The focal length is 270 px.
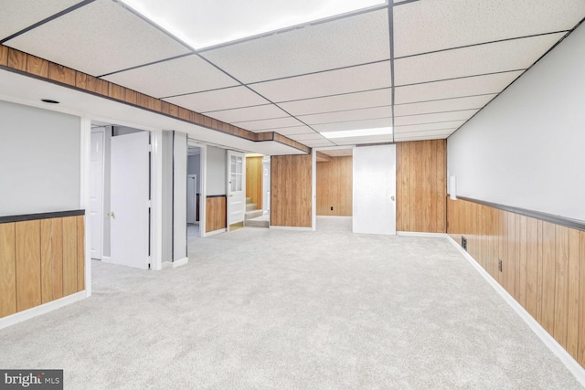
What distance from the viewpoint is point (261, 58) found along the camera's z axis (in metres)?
2.08

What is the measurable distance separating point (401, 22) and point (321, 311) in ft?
7.80

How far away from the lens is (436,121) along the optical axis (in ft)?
14.2

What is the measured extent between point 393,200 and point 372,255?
233cm

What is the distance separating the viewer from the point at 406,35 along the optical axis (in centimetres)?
177

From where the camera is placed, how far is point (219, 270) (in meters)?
3.88

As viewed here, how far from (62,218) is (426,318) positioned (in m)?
3.71

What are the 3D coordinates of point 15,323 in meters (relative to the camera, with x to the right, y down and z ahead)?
(-2.44, 1.14, 2.41)

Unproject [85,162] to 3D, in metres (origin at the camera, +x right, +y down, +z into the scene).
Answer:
(-2.31, -0.37, 3.05)

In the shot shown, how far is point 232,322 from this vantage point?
2.39 metres

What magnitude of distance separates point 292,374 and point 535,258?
2.18 metres

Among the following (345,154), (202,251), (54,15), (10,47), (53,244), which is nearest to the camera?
(54,15)

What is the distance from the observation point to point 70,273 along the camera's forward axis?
2.90 m

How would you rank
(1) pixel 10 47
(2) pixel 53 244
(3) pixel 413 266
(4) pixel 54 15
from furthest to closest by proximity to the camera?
(3) pixel 413 266
(2) pixel 53 244
(1) pixel 10 47
(4) pixel 54 15

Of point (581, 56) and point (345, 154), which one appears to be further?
point (345, 154)

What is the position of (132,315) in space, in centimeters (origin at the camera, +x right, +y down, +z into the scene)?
(-149, 112, 254)

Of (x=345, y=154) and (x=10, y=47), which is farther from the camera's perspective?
(x=345, y=154)

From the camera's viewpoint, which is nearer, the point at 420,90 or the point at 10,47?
the point at 10,47

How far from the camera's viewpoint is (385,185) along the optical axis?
664cm

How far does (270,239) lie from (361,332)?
4.03 m

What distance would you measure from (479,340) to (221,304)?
7.39 ft

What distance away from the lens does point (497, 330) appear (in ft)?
7.38

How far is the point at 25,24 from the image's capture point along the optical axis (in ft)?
5.27
